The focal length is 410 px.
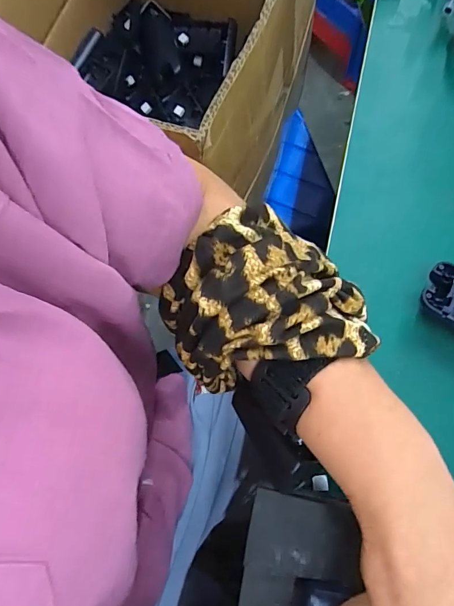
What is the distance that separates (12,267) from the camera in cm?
17.6

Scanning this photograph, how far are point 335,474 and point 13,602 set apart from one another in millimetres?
142

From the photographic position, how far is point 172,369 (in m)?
0.426

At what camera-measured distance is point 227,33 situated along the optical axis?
0.543 m

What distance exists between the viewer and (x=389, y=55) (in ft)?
1.206

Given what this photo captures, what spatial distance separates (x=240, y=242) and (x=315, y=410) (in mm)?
99

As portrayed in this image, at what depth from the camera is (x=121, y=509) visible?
20.2cm

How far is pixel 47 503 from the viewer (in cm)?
17.1

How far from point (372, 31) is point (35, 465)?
43.6cm

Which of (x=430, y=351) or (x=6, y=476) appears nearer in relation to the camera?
(x=6, y=476)

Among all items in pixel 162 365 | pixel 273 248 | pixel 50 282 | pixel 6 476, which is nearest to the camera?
pixel 6 476

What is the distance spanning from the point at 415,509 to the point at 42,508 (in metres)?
0.158

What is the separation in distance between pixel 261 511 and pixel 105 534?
96 mm

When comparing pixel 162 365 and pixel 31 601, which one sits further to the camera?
pixel 162 365

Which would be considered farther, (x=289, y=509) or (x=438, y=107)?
(x=438, y=107)

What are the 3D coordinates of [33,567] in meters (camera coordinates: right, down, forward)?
(-0.077, 0.107, 0.169)

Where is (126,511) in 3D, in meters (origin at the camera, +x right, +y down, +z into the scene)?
(-0.049, 0.105, 0.206)

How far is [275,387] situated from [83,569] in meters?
0.120

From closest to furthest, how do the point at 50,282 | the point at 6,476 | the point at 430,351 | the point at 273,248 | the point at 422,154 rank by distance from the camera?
the point at 6,476
the point at 50,282
the point at 273,248
the point at 430,351
the point at 422,154

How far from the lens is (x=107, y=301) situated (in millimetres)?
215

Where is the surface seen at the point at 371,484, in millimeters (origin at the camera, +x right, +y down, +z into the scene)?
(66, 83, 177)

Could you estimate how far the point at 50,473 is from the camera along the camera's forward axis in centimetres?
17.1

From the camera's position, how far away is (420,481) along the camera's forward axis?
0.572 feet
